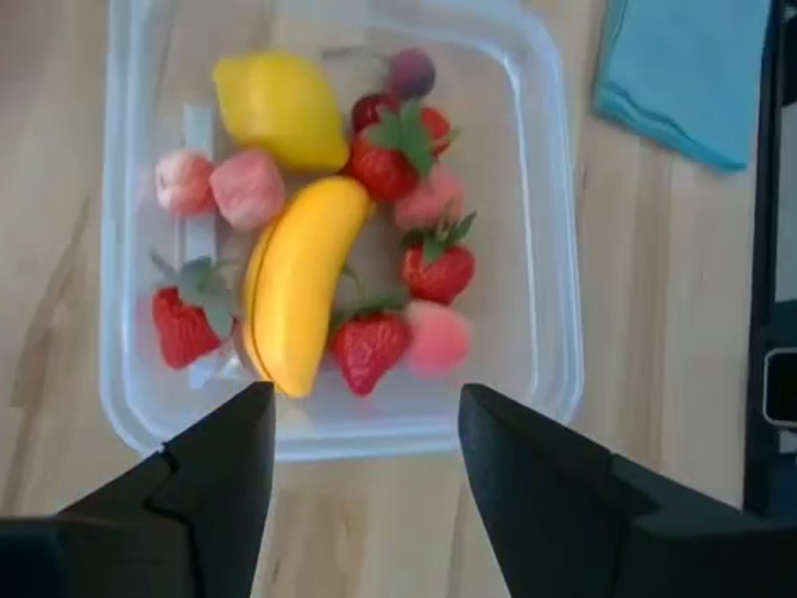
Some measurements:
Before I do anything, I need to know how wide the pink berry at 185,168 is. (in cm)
2.1
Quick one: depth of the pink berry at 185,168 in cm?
21.1
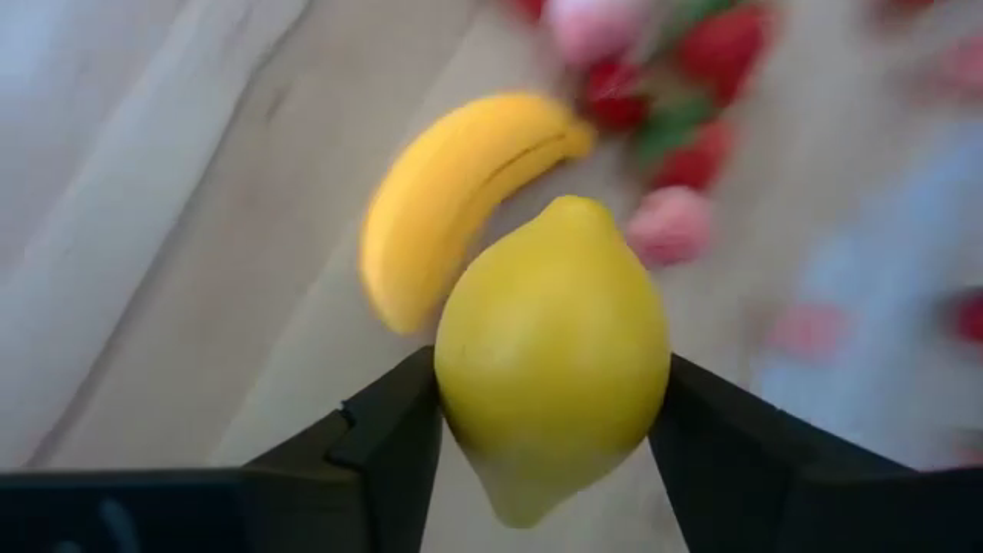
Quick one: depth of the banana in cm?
15.8
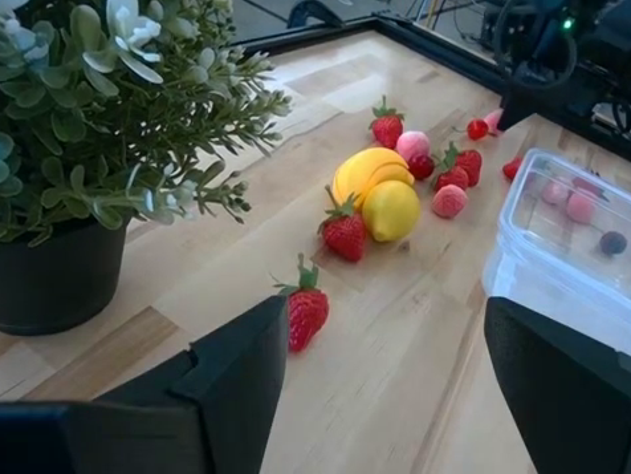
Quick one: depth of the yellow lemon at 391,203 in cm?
31.5
